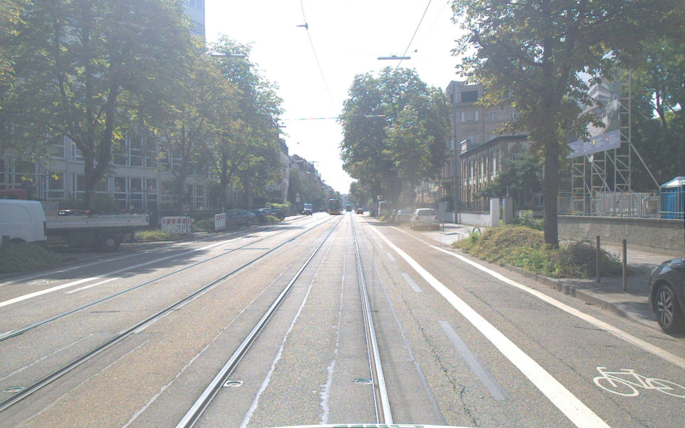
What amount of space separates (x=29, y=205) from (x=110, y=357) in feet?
42.7

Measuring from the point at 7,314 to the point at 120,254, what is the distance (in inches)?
471

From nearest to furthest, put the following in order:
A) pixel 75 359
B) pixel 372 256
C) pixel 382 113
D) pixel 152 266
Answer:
pixel 75 359 < pixel 152 266 < pixel 372 256 < pixel 382 113

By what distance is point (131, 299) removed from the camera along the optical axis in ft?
33.2

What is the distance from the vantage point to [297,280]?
41.0ft

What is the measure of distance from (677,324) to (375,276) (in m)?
6.66

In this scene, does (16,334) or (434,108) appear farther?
(434,108)

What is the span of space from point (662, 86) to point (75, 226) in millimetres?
30770

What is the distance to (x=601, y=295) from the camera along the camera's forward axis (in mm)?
10206

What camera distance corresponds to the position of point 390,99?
214 feet

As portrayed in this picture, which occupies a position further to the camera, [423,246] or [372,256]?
[423,246]

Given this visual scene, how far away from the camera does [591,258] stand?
13.2 meters

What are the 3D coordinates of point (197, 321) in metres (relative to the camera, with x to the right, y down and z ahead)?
(-2.11, 1.48, 8.07)

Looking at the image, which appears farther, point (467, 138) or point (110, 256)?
point (467, 138)

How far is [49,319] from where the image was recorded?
28.2 feet

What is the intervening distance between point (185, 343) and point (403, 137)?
39.4 metres

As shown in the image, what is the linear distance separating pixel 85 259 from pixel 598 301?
589 inches

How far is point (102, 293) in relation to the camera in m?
10.9

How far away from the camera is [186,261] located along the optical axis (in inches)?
672

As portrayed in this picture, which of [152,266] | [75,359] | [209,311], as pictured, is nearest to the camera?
[75,359]

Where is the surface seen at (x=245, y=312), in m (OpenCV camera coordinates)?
(-1.53, 1.46, 8.63)

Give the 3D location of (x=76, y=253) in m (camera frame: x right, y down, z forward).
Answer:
(-9.62, 1.46, 20.38)

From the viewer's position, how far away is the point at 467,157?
73.4 meters
